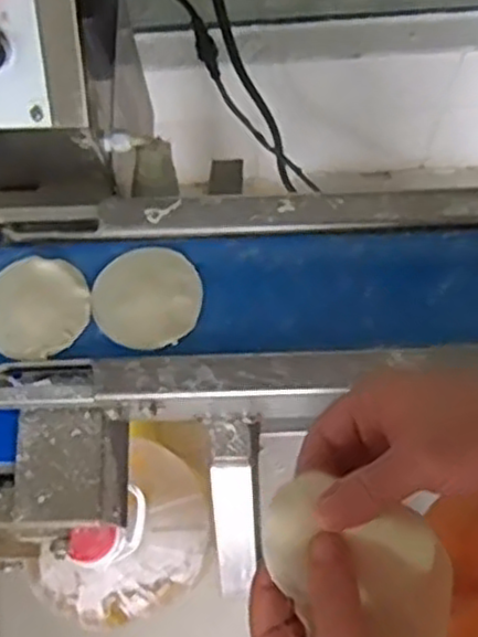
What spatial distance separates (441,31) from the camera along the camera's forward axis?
116.0 centimetres

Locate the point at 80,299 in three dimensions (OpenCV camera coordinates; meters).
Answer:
(-0.127, -0.015, 0.626)

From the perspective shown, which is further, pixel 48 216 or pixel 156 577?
pixel 156 577

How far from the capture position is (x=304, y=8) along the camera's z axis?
45.20 inches

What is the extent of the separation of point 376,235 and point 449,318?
0.296ft

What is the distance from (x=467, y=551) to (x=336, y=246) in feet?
0.875

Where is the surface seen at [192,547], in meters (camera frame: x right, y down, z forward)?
(-0.060, 0.296, 1.020)

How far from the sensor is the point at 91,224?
642 millimetres

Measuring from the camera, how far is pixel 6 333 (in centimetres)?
61.9

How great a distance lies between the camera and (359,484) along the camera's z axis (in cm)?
37.5

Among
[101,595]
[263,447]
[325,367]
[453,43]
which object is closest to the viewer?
[325,367]

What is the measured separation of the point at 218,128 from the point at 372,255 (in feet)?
2.262

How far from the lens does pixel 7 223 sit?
0.654 meters

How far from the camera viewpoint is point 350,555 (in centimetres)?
38.4

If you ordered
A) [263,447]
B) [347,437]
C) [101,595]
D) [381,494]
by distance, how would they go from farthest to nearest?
[101,595], [263,447], [347,437], [381,494]

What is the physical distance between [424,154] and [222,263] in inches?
35.69

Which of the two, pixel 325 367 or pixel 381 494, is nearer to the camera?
pixel 381 494

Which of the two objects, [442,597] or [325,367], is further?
[325,367]

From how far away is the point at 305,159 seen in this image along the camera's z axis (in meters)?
1.461

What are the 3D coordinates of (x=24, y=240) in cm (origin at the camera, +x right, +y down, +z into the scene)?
(-17.5, -6.4, 64.2)

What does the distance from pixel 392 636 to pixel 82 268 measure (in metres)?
0.373

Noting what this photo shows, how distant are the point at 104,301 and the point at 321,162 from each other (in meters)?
0.921

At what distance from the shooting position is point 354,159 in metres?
1.454
